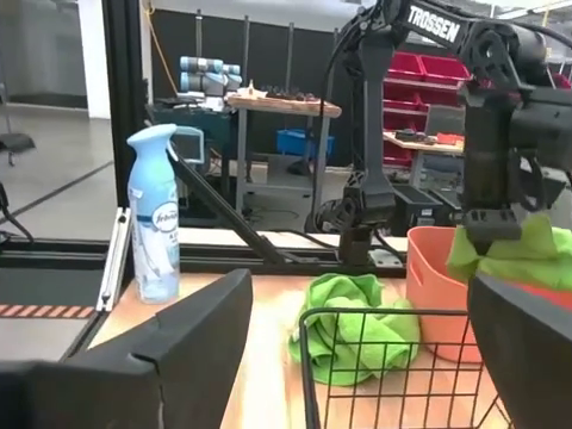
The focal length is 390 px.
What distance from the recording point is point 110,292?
1.783 ft

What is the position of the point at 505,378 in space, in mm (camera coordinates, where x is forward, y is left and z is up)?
(82, -49, -37)

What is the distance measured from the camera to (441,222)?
2.198m

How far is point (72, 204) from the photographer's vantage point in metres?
2.930

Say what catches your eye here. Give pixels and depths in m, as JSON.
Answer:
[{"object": "green towel", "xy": [532, 255], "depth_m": 0.390}]

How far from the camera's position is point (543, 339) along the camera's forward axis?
0.069 meters

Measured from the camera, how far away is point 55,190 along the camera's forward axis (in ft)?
10.361

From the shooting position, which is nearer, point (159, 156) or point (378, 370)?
point (378, 370)

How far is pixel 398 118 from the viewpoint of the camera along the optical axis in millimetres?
3677

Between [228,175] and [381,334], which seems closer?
[381,334]

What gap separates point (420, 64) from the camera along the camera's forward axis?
12.313 ft

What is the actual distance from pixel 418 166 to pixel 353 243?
2.652 metres

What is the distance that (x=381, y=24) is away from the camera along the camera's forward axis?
1.747ft

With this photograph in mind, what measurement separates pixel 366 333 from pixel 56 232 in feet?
8.356

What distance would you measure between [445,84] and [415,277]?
3.788 metres

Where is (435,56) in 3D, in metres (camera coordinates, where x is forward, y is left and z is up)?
(3.825, -1.530, 1.615)

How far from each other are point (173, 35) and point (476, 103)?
3947 mm
